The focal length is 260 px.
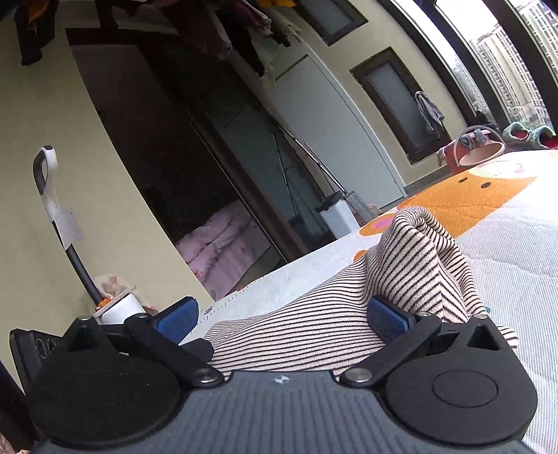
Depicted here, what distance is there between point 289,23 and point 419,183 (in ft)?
5.797

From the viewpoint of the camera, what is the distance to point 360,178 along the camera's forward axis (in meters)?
2.232

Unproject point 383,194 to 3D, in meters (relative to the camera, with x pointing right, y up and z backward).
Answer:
(0.931, 0.396, -2.215)

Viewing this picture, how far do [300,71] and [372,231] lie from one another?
2.211m

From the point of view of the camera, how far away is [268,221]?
1686 millimetres

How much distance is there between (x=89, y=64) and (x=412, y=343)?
2.195 metres

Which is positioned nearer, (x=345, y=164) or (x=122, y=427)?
(x=122, y=427)

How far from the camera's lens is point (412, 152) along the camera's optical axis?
198.8 centimetres

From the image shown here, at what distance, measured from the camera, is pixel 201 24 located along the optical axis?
1193mm

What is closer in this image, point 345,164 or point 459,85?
point 459,85

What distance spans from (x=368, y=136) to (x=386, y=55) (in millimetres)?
780

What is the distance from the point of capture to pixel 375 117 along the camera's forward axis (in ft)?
6.528

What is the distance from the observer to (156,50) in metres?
1.464

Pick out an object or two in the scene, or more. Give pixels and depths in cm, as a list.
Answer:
- white cylinder appliance (119, 307): 48.5 cm

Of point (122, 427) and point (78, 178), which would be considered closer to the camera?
point (122, 427)

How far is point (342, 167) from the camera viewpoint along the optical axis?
2.250 m

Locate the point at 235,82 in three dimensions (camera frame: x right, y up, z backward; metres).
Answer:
(-0.440, 1.512, -2.190)

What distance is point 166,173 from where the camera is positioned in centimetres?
206.3
